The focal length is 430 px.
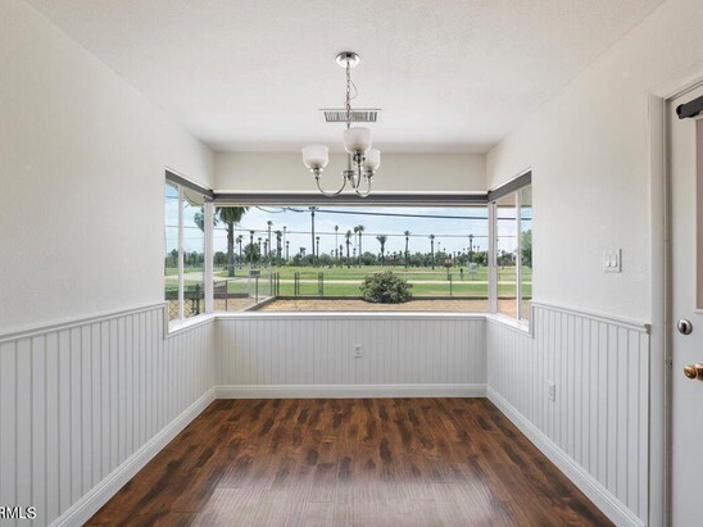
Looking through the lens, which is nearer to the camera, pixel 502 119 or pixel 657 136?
pixel 657 136

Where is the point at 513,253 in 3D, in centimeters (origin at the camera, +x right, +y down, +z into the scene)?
(153, -10, 404)

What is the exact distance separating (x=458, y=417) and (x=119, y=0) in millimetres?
3667

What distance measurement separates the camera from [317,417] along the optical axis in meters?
3.77

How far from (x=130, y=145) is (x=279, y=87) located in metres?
1.03

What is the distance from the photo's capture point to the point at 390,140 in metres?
3.97

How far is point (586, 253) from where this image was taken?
2.54 m

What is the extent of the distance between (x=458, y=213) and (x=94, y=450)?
3.81m

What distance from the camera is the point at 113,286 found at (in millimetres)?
2564

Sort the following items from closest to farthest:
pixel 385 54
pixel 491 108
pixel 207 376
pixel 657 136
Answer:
pixel 657 136, pixel 385 54, pixel 491 108, pixel 207 376

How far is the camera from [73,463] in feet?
7.12

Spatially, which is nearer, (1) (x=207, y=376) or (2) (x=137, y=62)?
(2) (x=137, y=62)

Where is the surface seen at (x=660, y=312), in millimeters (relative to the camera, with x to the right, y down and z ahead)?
(1406, 222, 1946)

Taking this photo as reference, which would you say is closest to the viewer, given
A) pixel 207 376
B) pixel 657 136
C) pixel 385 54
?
pixel 657 136

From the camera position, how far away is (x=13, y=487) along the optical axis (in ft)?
5.92

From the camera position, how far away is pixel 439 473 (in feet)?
8.99

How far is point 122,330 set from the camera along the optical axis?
8.61 ft

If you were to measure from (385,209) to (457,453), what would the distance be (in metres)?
2.60

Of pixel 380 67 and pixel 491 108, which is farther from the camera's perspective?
pixel 491 108

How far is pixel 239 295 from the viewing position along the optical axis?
4555 millimetres

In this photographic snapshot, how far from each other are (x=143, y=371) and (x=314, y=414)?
156 centimetres

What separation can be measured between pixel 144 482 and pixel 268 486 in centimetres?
77

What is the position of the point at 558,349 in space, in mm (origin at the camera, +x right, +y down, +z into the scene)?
(1392, 577, 2872)
